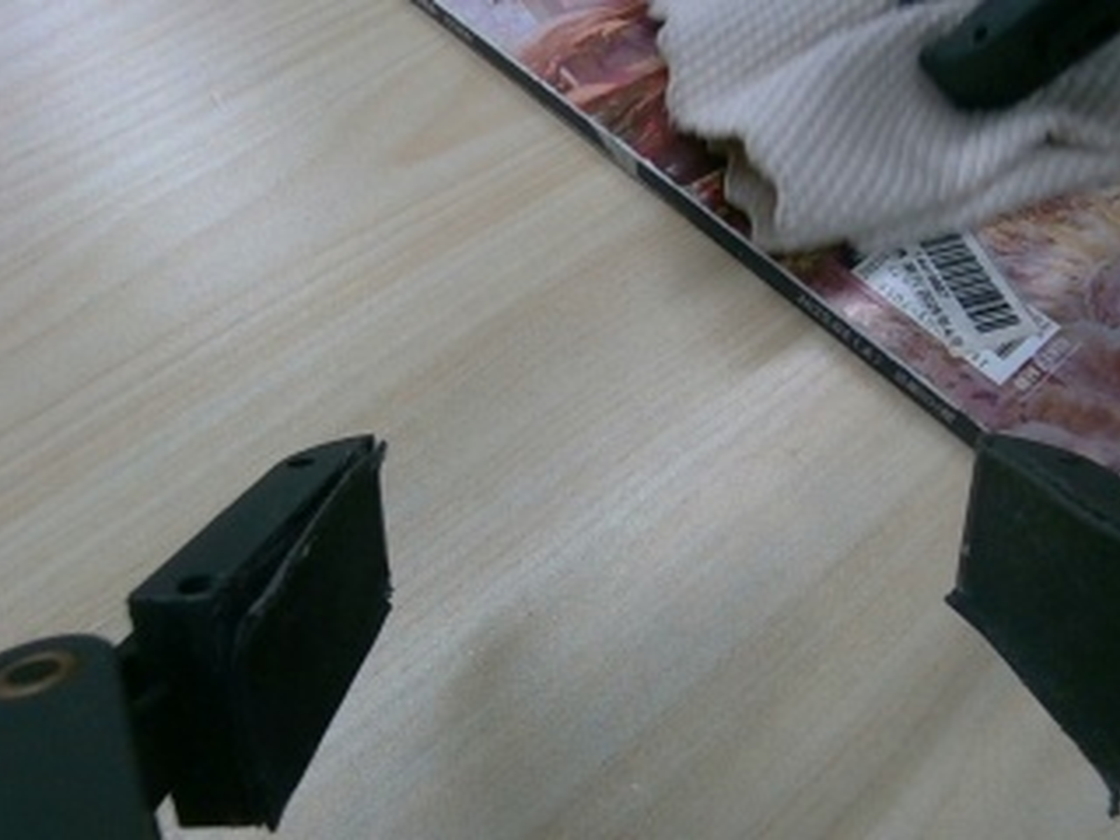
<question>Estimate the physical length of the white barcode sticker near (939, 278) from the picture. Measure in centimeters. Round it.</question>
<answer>3 centimeters, roughly.</answer>
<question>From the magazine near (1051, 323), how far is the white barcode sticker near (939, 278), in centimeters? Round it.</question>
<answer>Straight line: 2 centimeters.</answer>
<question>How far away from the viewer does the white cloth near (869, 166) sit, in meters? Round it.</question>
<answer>It's roughly 0.15 meters from the lens.</answer>
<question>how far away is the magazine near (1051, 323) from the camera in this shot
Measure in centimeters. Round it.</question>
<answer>Estimated at 14 centimeters.</answer>
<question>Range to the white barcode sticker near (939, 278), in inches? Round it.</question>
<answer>Close to 6 inches.</answer>
